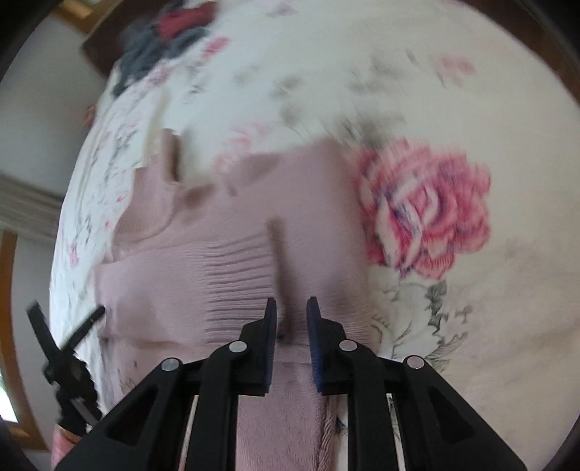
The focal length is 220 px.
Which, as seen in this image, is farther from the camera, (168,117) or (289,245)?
(168,117)

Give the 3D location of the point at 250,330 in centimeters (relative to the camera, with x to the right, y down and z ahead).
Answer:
(-1.7, 3.5, 8.8)

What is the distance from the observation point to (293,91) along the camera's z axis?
19.4 centimetres

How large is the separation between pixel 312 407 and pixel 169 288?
17.0cm

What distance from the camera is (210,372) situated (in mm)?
61

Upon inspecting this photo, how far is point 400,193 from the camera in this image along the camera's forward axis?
136mm

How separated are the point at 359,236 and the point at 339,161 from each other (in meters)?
0.054

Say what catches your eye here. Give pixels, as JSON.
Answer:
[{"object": "bed", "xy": [241, 51]}]

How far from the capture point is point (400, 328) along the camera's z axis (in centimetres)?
12.1

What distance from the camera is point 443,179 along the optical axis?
12.1cm

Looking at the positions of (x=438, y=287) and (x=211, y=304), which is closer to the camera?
(x=438, y=287)

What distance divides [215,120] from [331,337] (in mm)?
289

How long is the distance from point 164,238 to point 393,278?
0.809ft

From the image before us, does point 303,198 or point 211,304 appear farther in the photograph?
point 211,304

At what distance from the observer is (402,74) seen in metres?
0.146

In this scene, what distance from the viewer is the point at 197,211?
0.221 metres

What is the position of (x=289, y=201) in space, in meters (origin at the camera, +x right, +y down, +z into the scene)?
(-0.001, -0.030, 0.146)

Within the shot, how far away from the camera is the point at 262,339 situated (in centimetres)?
8.1
